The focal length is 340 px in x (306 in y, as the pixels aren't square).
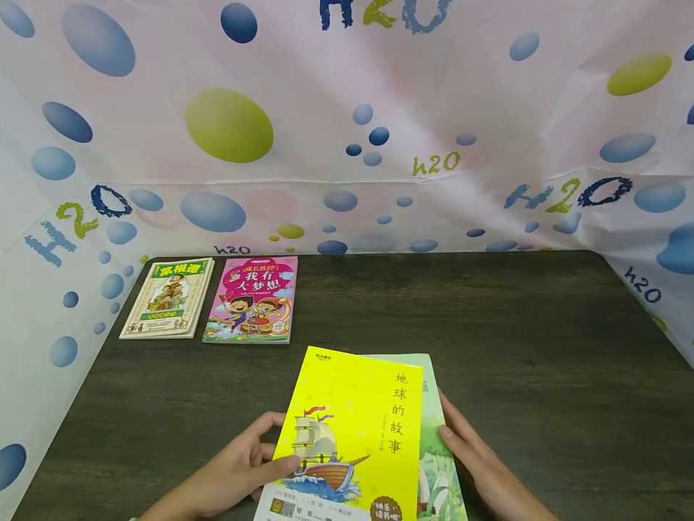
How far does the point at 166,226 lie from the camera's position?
66.2 centimetres

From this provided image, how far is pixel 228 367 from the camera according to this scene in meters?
0.573

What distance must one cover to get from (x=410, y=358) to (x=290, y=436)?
0.661 ft

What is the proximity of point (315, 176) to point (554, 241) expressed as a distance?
1.764 feet

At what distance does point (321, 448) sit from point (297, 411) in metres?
0.056

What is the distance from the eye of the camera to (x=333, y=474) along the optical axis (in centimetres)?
39.3

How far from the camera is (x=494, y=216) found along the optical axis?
2.210ft

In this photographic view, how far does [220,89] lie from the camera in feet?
1.357

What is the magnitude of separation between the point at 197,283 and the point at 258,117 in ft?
1.320

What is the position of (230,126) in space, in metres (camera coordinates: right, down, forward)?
(-0.162, -0.207, 0.458)

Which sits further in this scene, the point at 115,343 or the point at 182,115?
the point at 115,343

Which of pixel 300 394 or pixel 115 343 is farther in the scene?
pixel 115 343

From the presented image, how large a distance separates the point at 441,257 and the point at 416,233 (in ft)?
0.357

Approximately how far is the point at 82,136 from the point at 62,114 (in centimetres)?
3.7

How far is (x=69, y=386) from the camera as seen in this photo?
1.795 feet

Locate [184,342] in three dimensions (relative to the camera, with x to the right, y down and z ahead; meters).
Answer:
(-0.301, 0.168, 0.599)

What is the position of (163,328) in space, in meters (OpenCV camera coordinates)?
(-0.348, 0.142, 0.609)

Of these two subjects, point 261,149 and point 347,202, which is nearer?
point 261,149

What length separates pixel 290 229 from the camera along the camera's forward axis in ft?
2.244

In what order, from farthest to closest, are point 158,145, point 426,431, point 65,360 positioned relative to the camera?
point 65,360 → point 158,145 → point 426,431

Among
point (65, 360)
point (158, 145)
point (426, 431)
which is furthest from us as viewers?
point (65, 360)

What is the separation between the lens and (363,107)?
446 mm

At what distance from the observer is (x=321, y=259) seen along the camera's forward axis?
761 mm
